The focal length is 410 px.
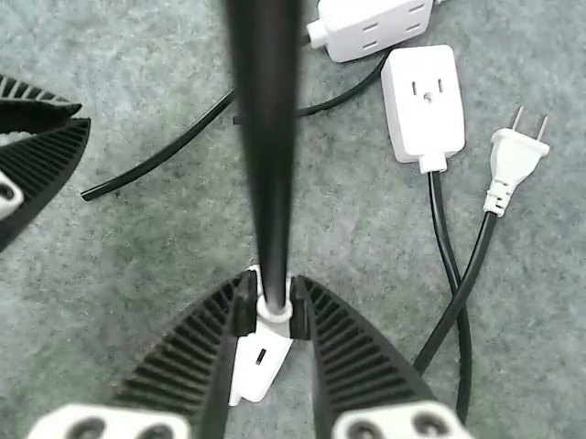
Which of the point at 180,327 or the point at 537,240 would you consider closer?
the point at 180,327

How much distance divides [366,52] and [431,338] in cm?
14.6

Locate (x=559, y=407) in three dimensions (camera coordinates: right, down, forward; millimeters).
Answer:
(124, 88, 190)

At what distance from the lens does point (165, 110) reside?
225mm

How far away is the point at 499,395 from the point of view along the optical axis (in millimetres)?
191

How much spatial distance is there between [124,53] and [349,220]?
156 mm

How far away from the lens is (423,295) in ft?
0.67

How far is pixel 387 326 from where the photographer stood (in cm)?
19.9

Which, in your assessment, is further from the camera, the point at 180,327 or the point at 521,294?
the point at 521,294

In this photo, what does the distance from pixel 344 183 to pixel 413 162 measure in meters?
0.04

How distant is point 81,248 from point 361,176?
144 millimetres

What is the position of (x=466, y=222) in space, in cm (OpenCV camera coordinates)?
(9.0, 0.4, 21.1)

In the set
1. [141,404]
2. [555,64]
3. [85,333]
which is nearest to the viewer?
[141,404]

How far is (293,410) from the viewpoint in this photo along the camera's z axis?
0.619 ft

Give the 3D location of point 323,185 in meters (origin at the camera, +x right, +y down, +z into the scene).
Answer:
(0.018, -0.016, 0.218)

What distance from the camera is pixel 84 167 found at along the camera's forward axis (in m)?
0.21

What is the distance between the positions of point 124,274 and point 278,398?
9.2 cm

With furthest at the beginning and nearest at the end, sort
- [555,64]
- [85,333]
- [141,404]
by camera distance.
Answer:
[555,64]
[85,333]
[141,404]

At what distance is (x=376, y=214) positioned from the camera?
0.703 feet

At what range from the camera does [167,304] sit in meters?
0.20

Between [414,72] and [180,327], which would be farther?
[414,72]

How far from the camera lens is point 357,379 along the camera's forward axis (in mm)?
88
